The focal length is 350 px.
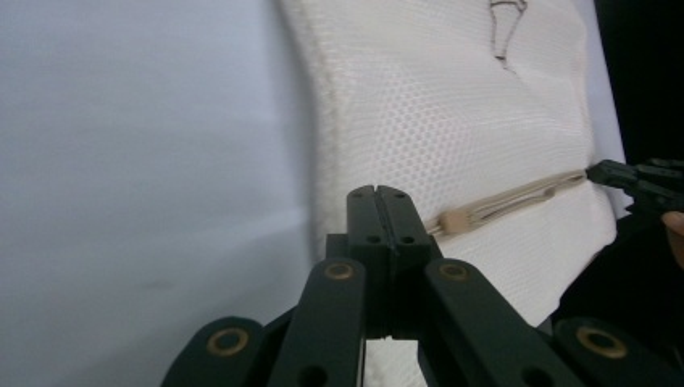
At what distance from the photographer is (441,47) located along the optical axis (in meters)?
0.20

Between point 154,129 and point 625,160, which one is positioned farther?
point 625,160

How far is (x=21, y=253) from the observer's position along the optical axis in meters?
0.08

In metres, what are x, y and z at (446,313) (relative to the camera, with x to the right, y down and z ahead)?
(0.018, 0.021, 0.062)

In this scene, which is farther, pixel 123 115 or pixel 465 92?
pixel 465 92

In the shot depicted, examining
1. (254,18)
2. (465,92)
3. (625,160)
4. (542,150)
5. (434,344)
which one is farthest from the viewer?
(625,160)

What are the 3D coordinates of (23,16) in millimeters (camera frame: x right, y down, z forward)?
(-77, -43, 84)

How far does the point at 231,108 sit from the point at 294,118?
2.5 cm

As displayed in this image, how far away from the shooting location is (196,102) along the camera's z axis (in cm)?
11.0

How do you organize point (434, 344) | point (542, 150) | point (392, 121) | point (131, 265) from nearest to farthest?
point (434, 344) < point (131, 265) < point (392, 121) < point (542, 150)

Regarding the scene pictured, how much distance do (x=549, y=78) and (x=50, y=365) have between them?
1.253ft

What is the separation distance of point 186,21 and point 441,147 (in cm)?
13.3

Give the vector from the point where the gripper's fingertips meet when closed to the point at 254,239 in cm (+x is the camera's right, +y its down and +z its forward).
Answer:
(-3.9, 0.8, 0.5)

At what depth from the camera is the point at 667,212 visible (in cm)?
35.4

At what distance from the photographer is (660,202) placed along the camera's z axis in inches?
13.89

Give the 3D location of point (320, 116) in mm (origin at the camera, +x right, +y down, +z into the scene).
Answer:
(-9, -31, 140)

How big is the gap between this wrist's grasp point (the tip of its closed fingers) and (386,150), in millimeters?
59

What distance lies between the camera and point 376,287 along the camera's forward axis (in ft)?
0.27

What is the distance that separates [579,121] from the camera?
1.195ft

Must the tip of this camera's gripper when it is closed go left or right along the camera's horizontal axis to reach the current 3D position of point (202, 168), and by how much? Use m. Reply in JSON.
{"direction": "left", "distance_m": 0.053}

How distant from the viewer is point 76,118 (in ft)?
0.29

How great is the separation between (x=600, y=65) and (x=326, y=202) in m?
0.55

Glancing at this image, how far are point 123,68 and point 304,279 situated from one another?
8.8cm

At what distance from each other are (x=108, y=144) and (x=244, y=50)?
0.06 meters

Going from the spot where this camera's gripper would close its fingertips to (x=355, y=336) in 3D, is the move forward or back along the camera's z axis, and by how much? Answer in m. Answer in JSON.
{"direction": "back", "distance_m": 0.059}

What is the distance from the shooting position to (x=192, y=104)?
0.11m

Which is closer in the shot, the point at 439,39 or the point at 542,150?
the point at 439,39
